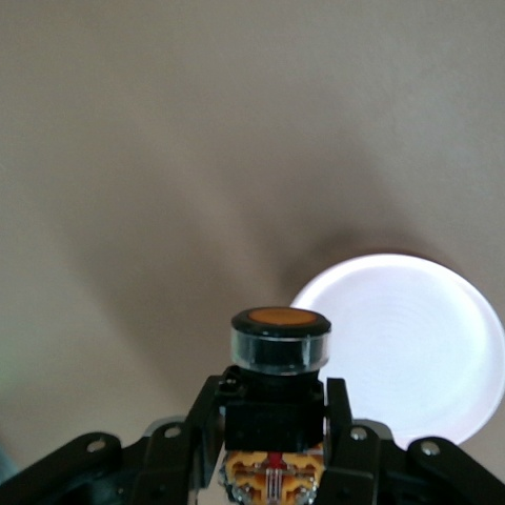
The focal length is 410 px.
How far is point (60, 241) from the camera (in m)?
0.391
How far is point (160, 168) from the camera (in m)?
0.355
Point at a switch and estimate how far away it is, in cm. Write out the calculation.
Location: (278, 352)
Edges: (230, 338), (327, 343)
Size in pixels = √((327 − 230)² + (343 − 338)²) = 97 px
Actual size ≈ 3.2 cm
Distance from the camera = focal length × actual size / size in pixels = 410 × 3.2 / 97 = 13.5 cm
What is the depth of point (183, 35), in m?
0.325
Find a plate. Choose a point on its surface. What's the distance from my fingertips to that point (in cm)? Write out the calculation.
Where the fingertips would meet: pixel (278, 402), depth ≈ 16.4 cm
Plate: pixel (418, 359), depth ≈ 34.7 cm
Ahead = object depth − fingertip depth = 34.7 − 16.4 = 18.3 cm
Right of the fingertips ≈ 10.7 cm
Down from the fingertips ≈ 3.0 cm
Straight-line distance = √(ahead² + right² + down²) = √(18.3² + 10.7² + 3.0²) = 21.4 cm
